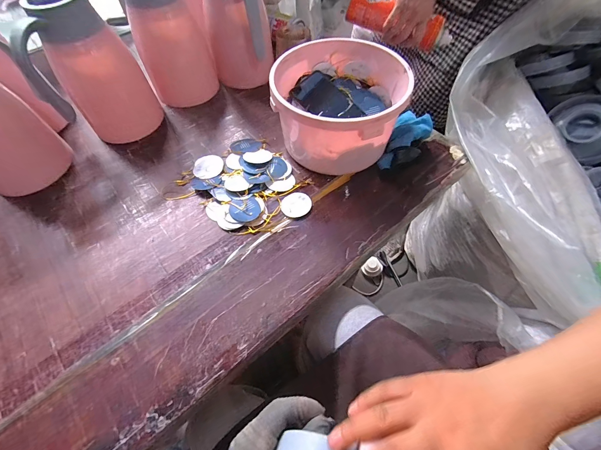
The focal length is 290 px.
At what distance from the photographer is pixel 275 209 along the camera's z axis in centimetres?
48.4

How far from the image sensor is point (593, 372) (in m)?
0.22

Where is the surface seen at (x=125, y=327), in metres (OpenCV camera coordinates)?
(-0.239, 0.140, 0.396)

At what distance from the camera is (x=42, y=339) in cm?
38.8

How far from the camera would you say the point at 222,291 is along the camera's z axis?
418 millimetres

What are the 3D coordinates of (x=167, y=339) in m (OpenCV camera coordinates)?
(-0.176, 0.152, 0.384)

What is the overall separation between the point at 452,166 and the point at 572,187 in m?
0.23

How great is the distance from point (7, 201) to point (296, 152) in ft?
1.74

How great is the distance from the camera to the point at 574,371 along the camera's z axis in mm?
220

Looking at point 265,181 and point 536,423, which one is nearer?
point 536,423

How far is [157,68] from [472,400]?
71.8 cm

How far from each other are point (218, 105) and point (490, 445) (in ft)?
2.25

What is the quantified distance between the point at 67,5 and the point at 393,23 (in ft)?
1.88

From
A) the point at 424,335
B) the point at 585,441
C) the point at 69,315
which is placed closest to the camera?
the point at 69,315

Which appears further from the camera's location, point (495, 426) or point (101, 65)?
point (101, 65)

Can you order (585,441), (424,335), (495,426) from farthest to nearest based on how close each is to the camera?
(424,335) > (585,441) > (495,426)

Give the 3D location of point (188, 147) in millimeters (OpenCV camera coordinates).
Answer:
(-223, -155, 576)

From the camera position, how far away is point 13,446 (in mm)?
329

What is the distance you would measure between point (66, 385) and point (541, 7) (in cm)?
104.5

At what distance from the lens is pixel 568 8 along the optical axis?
1.890 feet

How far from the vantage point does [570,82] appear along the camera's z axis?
2.190 ft

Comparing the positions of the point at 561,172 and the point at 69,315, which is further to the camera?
the point at 561,172

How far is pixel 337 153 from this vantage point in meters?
0.47
